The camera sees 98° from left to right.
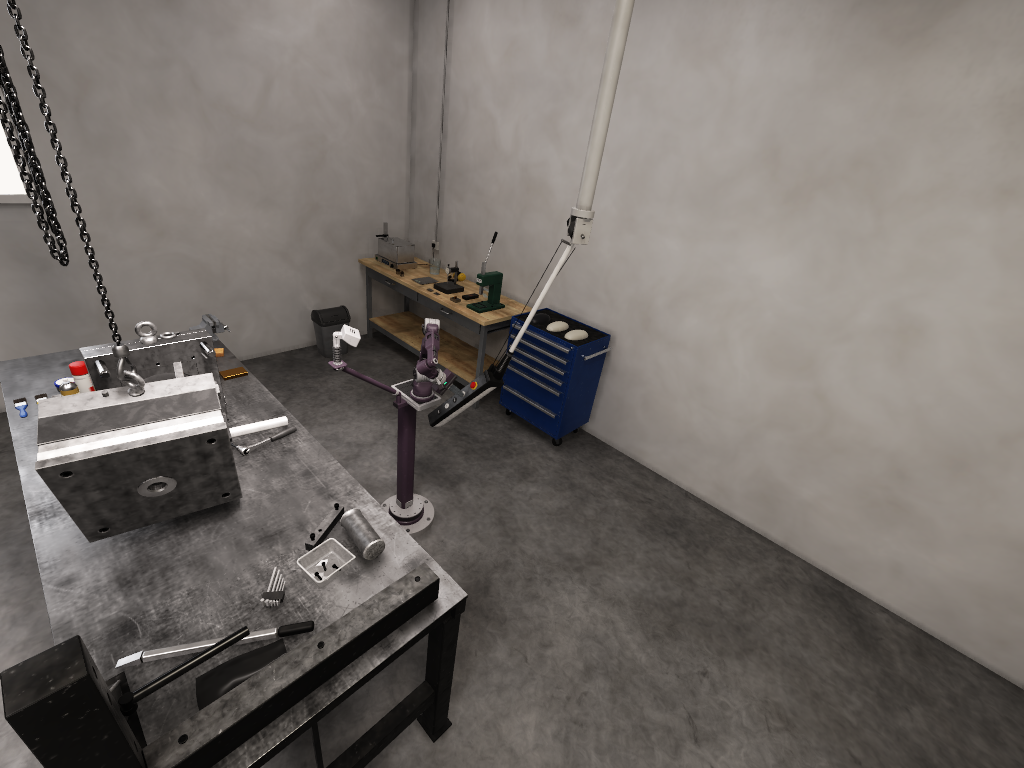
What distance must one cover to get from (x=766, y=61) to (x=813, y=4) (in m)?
0.28

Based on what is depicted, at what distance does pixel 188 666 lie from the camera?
1.00m

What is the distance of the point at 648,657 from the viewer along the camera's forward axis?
2.34m

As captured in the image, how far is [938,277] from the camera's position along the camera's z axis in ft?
7.40

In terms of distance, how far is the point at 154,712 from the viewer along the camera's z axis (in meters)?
1.14

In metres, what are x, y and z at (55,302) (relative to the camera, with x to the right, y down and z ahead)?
(-3.292, -0.588, 3.243)

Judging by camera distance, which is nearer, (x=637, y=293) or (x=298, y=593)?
(x=298, y=593)

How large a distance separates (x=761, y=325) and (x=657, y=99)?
1.61 metres

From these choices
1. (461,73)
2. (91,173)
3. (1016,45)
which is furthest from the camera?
(461,73)

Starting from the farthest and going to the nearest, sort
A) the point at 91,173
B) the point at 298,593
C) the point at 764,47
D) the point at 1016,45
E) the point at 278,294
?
the point at 278,294
the point at 91,173
the point at 764,47
the point at 1016,45
the point at 298,593

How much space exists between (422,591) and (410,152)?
15.061 feet

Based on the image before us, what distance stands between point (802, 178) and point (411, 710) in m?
3.22

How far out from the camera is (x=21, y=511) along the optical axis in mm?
2587

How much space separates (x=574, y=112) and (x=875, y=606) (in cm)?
390.5

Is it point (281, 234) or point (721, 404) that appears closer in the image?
point (721, 404)

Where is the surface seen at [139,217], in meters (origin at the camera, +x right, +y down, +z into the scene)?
(-2.799, -1.251, 3.379)

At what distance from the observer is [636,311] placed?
3.44m

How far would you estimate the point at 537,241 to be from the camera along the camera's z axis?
3.90 m

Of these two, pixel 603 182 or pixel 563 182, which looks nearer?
pixel 603 182

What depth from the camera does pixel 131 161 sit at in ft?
10.56

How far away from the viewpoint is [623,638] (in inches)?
94.82

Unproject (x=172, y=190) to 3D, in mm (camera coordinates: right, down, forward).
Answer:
(-2606, -1485, 3452)

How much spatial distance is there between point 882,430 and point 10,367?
4.74 meters
